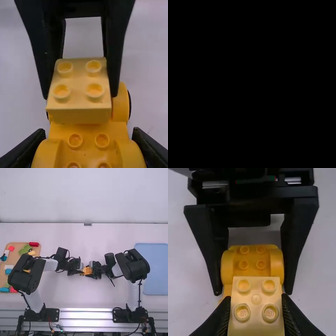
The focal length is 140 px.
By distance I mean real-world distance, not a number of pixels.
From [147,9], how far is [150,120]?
0.261 meters

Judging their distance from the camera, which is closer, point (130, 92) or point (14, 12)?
point (130, 92)

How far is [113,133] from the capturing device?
87 millimetres

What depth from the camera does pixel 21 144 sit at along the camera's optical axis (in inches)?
2.76

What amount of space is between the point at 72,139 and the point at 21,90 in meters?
0.085

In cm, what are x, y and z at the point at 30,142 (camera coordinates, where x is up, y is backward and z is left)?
(-3.1, -7.3, 2.8)

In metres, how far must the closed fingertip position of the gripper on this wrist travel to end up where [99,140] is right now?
0.012

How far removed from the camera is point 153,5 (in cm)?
29.7

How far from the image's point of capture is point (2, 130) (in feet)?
0.370

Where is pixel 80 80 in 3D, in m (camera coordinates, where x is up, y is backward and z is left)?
(0.002, -0.079, 0.002)

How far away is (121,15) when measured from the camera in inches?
2.65

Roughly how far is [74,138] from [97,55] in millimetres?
120

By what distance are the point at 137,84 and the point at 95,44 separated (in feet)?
0.290

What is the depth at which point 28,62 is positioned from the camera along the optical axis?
173 mm

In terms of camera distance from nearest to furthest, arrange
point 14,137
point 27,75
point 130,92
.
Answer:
1. point 14,137
2. point 130,92
3. point 27,75

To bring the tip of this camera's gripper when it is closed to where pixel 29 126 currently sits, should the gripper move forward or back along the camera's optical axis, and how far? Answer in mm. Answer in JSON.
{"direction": "forward", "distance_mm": 20}

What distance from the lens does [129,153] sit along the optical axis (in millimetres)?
69

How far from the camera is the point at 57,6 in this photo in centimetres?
10.3

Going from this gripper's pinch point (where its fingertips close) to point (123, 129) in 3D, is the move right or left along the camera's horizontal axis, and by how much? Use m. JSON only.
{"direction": "right", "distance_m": 0.023}

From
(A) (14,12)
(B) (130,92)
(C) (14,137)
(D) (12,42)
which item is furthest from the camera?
(A) (14,12)

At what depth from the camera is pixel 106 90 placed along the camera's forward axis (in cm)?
7.5

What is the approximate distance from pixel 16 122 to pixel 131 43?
174 mm

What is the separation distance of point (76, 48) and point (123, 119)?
0.417 feet

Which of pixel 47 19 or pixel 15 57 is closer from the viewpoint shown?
pixel 47 19

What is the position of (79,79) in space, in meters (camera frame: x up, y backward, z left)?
(0.003, -0.080, 0.002)

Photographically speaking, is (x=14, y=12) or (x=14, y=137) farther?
(x=14, y=12)

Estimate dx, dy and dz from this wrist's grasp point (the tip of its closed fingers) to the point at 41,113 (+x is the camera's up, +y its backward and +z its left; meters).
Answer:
(0.010, -0.028, 0.041)
